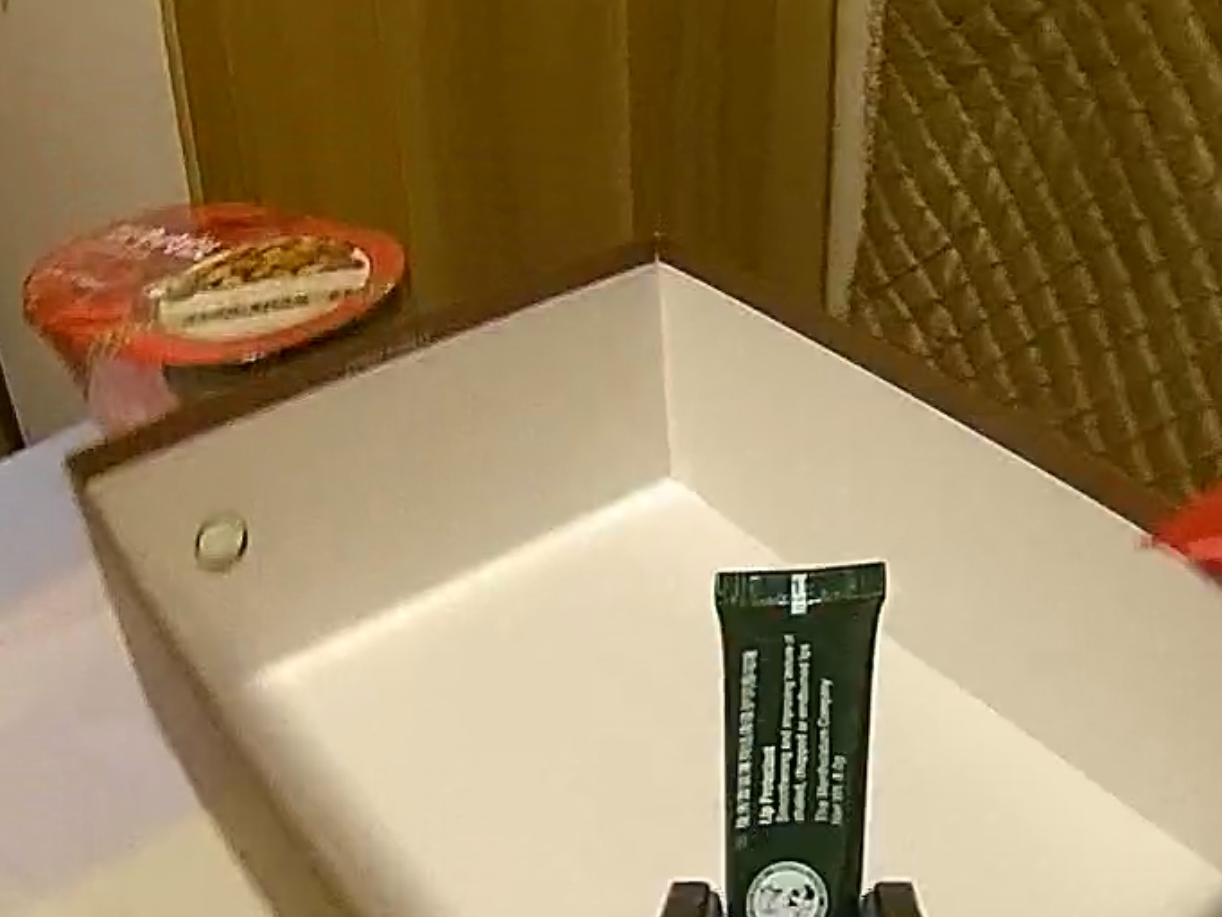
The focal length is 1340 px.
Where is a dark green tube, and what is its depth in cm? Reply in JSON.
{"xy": [801, 630], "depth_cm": 15.5}
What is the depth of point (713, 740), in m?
0.448
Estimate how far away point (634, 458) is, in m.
0.539
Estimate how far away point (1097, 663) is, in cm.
40.5
